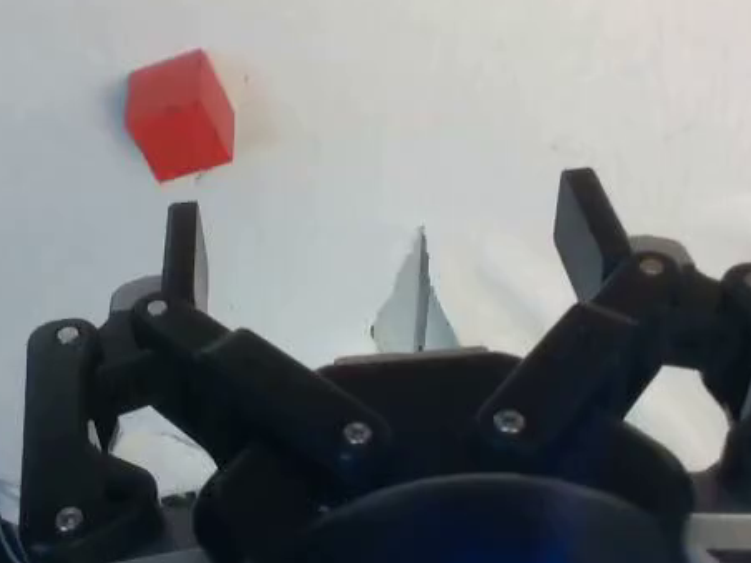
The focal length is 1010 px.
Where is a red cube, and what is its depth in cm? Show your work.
Position in the image: (180, 113)
Opposite edges: (159, 61), (198, 172)
Size in pixels = √((198 − 159)² + (172 − 61)²) = 118 px
Physical size ≈ 6.9 cm
Depth = focal length × physical size ÷ size in pixels = 1010 × 6.9 ÷ 118 = 59.1 cm
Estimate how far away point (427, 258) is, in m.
0.711
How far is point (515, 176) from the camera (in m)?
0.661
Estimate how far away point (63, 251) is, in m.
0.720
